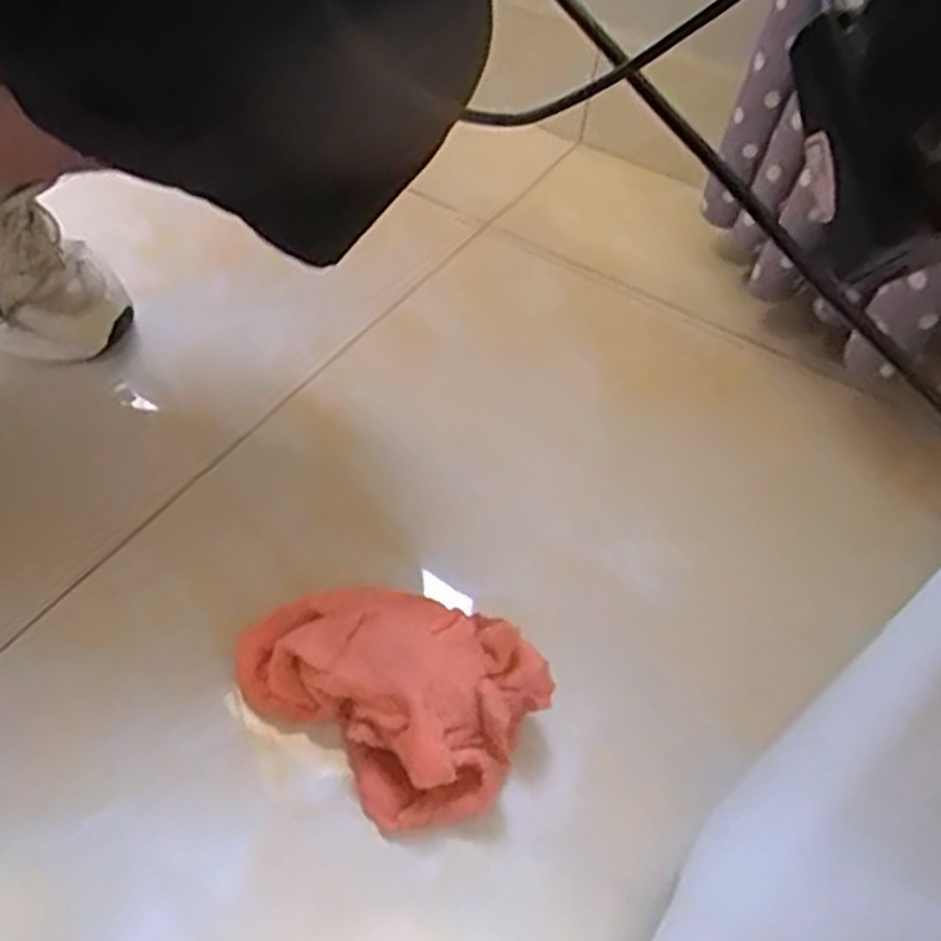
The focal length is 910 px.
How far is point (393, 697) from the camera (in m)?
0.509
